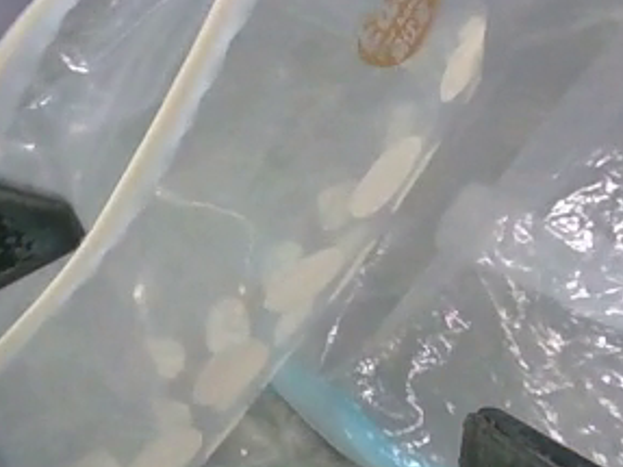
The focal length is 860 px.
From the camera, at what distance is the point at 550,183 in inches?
11.81

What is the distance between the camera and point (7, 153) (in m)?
0.222

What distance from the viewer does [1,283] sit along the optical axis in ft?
0.745

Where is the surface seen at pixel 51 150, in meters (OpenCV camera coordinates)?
(-0.069, -0.022, 0.224)

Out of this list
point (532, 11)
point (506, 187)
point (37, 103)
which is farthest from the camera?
point (532, 11)

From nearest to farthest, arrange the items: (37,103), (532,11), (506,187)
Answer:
(37,103) → (506,187) → (532,11)

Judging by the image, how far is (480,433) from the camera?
0.448 ft

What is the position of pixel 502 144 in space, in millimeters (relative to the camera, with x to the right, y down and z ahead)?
(94, -43, 440)

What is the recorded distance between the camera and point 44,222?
227 mm

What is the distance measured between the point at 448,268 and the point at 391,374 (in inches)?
1.65

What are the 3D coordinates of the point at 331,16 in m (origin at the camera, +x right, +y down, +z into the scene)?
(0.004, -0.054, 0.220)

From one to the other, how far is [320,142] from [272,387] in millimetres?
223

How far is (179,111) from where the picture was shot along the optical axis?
17.7 centimetres

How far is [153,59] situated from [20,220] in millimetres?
56

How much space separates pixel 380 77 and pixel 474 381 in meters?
0.103

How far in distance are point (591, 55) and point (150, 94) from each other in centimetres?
28.8

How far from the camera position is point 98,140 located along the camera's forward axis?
224mm

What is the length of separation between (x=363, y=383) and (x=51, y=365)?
4.98 inches

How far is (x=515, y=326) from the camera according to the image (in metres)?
0.280

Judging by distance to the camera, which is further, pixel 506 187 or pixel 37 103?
pixel 506 187

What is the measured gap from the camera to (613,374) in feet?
0.850

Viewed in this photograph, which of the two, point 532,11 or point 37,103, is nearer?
point 37,103
